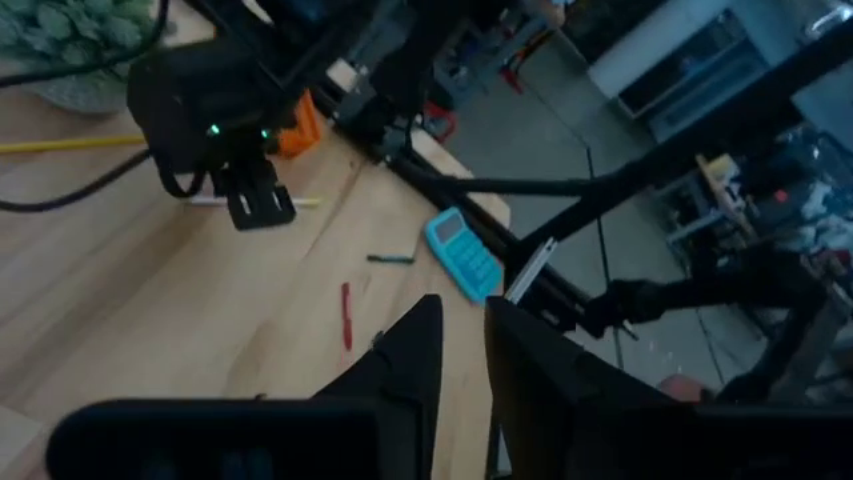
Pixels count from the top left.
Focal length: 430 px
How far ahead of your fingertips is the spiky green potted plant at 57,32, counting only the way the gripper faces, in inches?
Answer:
Roughly 11.5 inches.
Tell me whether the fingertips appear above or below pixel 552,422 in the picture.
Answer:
Above.
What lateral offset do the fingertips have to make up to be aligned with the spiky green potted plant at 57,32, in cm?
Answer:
31.6 centimetres to the left.
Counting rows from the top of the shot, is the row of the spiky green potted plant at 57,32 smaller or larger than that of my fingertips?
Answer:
Smaller.
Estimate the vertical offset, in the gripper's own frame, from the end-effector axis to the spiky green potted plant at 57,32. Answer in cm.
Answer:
9.9 centimetres up.
